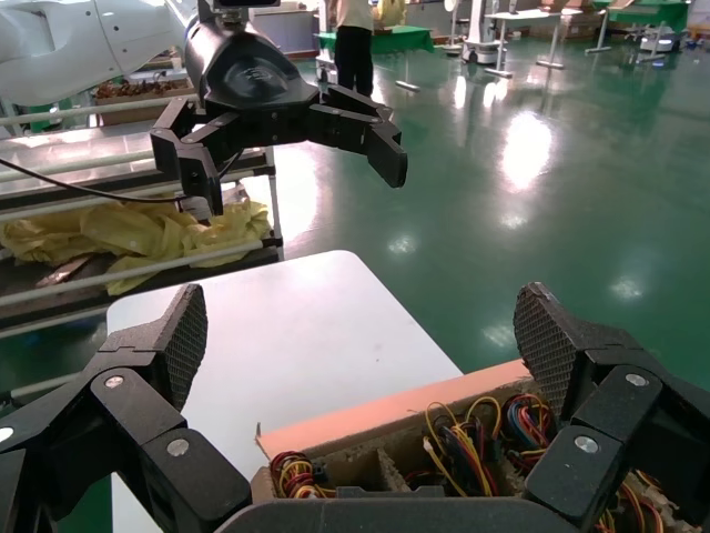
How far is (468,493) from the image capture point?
40.0 centimetres

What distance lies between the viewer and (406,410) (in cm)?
45.9

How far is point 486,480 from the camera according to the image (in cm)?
40.1

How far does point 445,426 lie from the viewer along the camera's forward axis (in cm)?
45.0

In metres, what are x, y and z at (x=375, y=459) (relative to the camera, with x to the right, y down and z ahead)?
(0.018, 0.171, 0.429)

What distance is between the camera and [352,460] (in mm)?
422

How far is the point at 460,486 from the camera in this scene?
40.3 cm

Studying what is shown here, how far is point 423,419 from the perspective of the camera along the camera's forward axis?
449mm

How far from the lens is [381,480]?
429 mm

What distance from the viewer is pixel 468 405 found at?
1.546ft
